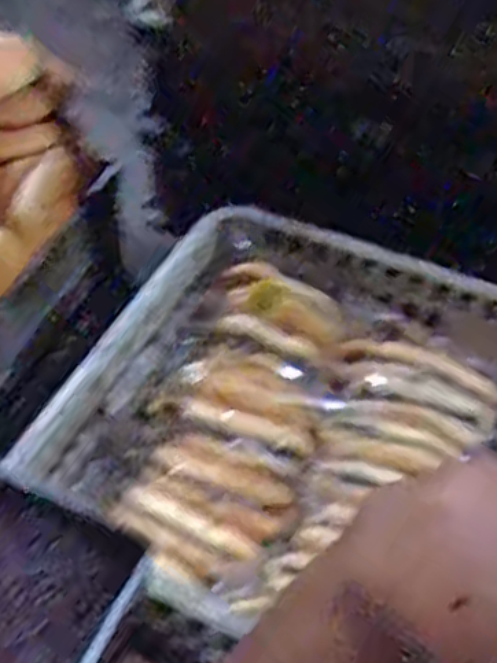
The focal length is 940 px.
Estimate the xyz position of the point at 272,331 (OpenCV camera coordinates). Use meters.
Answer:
(0.023, 0.000, 0.932)

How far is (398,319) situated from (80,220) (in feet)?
1.14

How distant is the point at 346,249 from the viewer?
3.113 ft

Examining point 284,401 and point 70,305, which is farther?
point 70,305

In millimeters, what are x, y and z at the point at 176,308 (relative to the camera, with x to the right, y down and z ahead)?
(-74, -24, 959)

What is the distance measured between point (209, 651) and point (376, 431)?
26.7 cm

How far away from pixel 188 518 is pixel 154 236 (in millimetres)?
460

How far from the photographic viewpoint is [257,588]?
0.77 m

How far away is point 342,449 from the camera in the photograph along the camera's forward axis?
85.9 cm

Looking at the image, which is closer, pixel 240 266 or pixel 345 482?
pixel 345 482

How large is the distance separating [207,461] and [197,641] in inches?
7.15

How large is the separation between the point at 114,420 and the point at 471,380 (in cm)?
35.4

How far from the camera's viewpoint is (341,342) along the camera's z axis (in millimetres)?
942

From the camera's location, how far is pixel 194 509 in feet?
2.63

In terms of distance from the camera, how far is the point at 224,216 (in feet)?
3.19

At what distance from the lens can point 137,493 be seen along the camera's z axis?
79.8cm

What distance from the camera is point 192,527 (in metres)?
0.79

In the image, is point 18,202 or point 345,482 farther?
point 18,202

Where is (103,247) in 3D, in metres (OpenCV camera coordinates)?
(-0.158, -0.091, 1.013)

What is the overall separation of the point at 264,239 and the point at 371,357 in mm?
161

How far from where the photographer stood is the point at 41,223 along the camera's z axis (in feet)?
3.15
